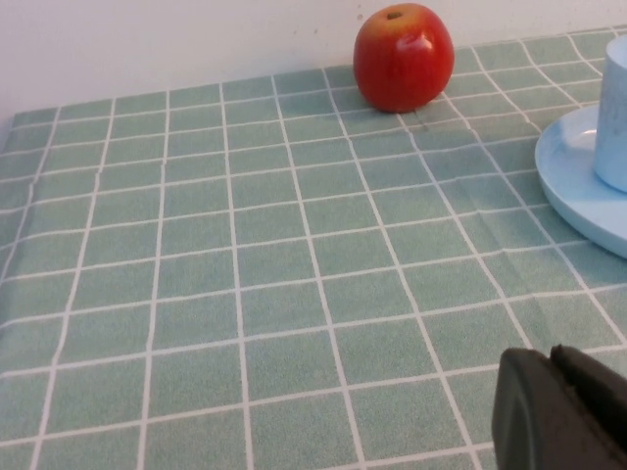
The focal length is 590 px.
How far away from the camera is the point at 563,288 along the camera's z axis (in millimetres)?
325

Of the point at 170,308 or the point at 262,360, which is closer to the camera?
the point at 262,360

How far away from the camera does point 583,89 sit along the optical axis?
1.639 ft

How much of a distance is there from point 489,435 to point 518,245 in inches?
5.22

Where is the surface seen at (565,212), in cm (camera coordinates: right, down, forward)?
(14.9, -1.7, 35.8)

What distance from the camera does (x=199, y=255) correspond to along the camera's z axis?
36.7cm

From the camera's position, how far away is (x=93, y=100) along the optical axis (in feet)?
1.764

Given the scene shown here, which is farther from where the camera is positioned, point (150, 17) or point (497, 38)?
point (497, 38)

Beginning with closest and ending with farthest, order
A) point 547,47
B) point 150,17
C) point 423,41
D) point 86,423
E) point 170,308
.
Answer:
point 86,423, point 170,308, point 423,41, point 150,17, point 547,47

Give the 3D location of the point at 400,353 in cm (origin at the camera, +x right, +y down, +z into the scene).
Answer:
(4.2, 5.6, 29.7)

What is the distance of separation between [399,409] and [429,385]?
0.79 inches

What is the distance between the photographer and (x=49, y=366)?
305 mm

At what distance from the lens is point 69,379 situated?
0.298 m

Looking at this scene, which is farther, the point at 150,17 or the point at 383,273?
the point at 150,17

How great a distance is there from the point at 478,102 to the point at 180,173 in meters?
0.248

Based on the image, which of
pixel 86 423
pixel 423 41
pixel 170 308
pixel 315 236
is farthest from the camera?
pixel 423 41

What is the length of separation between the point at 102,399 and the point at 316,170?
0.217m

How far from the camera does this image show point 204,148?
46.4 cm

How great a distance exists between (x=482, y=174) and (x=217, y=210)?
183 mm

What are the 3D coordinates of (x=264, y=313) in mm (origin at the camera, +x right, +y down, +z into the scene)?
(-28, 40, 324)

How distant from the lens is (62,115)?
0.521 metres

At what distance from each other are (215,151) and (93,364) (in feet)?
0.682

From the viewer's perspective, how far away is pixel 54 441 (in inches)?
10.67
